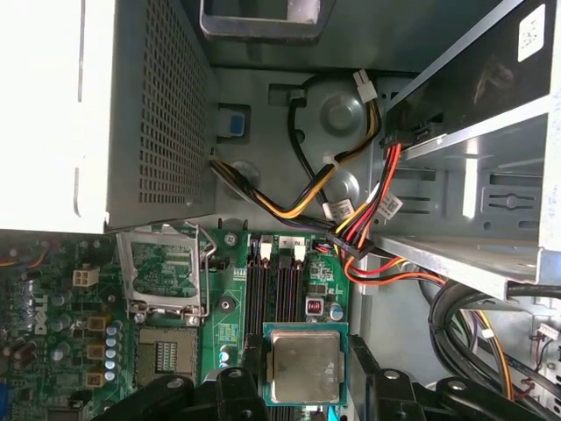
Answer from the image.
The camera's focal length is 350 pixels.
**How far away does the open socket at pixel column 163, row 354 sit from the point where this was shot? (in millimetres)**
227 millimetres

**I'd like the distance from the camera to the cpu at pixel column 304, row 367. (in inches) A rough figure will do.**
6 inches

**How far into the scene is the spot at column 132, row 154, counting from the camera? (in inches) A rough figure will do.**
4 inches

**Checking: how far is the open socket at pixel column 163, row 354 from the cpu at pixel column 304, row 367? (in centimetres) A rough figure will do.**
12 centimetres

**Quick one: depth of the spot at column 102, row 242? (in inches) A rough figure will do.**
9 inches

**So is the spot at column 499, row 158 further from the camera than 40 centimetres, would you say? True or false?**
False

